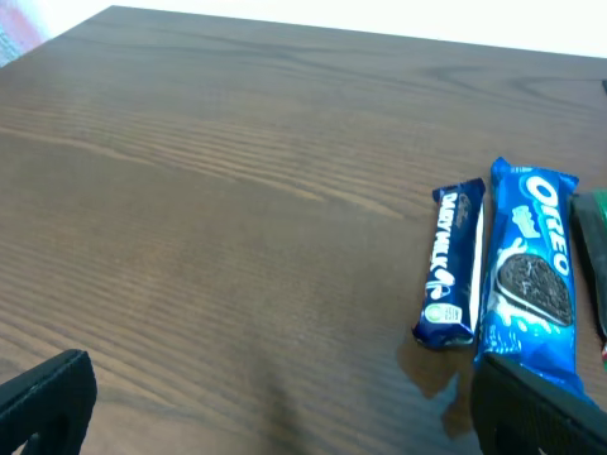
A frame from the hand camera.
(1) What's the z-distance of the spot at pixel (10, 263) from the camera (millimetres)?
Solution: 279 mm
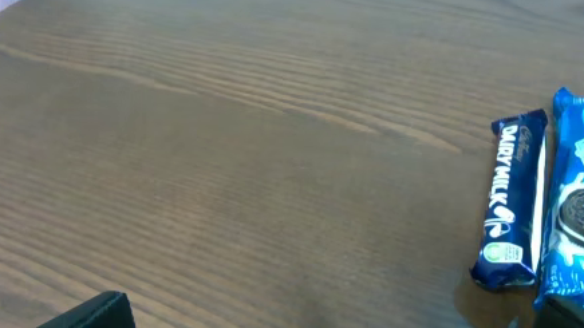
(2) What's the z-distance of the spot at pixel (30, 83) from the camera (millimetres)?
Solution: 407 mm
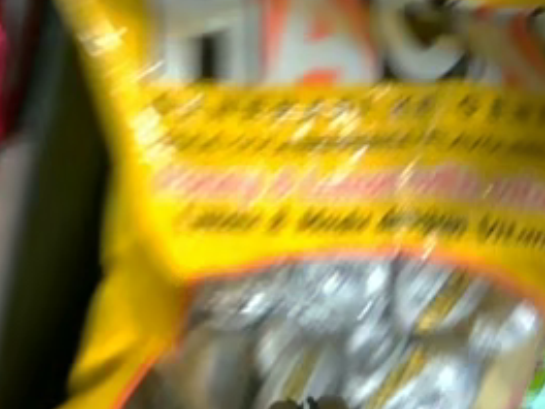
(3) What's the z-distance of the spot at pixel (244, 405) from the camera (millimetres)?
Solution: 131 mm
